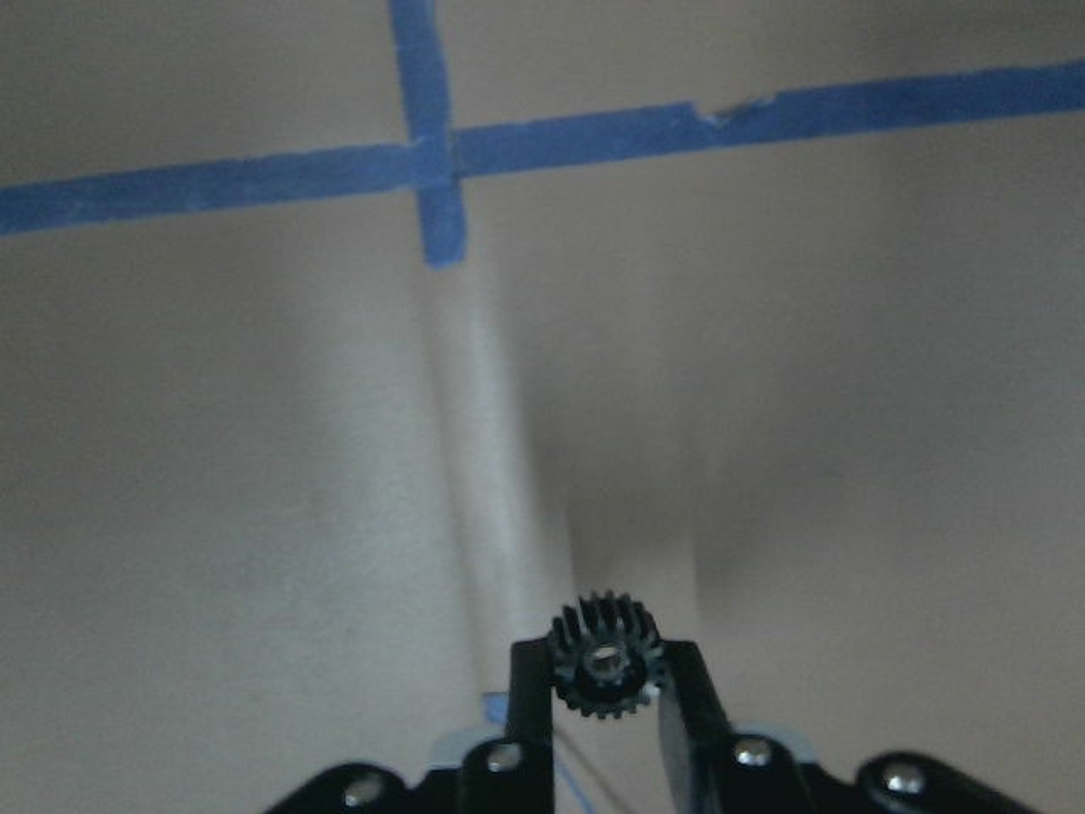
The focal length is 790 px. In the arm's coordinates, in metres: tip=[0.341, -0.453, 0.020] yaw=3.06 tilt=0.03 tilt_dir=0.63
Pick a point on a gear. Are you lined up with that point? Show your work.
Gear: at (604, 640)
Where the gripper would land: (603, 690)
Gap right in the image ≈ 0.000 m
Gap up in the image ≈ 0.016 m
Image right, in the arm's axes = (cos(yaw), sin(yaw)) = (cos(3.06), sin(3.06)) = (-0.997, 0.082)
Image up, in the arm's axes = (-sin(yaw), cos(yaw)) = (-0.082, -0.997)
Move = gap right × image right + gap up × image up = 0.000 × (-0.997, 0.082) + 0.016 × (-0.082, -0.997) = (-0.001, -0.016) m
Target = tip + move = (0.341, -0.453) + (-0.001, -0.016) = (0.340, -0.469) m
Length of the move = √((-0.001)² + (-0.016)²) = 0.016 m
Lined up (within 0.02 m)? 0.016 < 0.02, so yes
